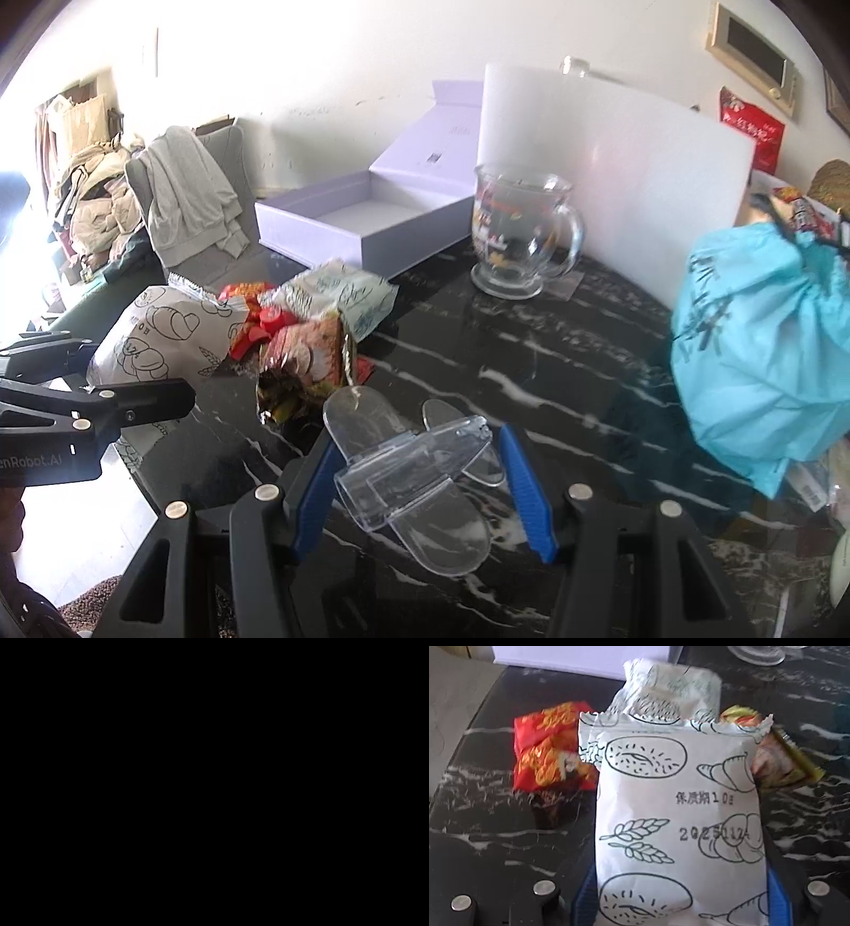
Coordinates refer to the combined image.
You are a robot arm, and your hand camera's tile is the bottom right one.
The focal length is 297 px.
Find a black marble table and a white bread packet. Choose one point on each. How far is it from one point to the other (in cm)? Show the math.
Black marble table: pixel (499, 827), depth ≈ 18.1 cm
White bread packet: pixel (680, 827), depth ≈ 8.7 cm
Offset in the image plane ≈ 13.7 cm
Depth offset = 18.1 − 8.7 = 9.4 cm
Total distance = √(offset in the image plane² + depth offset²) = √(13.7² + 9.4²) = 16.6 cm
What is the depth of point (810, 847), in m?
0.198
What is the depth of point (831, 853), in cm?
19.6
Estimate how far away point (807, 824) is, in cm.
21.1
